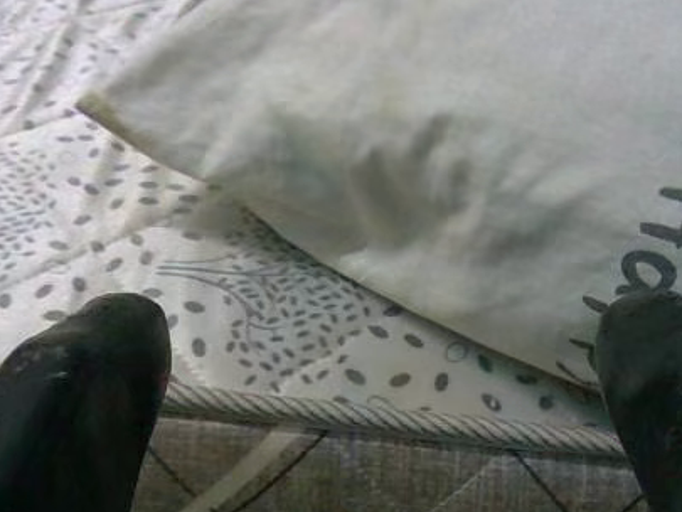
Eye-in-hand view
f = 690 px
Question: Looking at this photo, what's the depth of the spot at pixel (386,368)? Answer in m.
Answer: Estimated at 0.26 metres.

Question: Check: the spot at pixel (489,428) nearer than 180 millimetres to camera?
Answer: Nope

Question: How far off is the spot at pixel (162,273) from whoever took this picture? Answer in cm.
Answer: Somewhere near 29 centimetres.

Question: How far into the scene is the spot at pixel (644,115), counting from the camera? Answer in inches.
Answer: Its depth is about 8 inches.

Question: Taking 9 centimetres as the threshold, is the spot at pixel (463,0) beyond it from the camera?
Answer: Yep

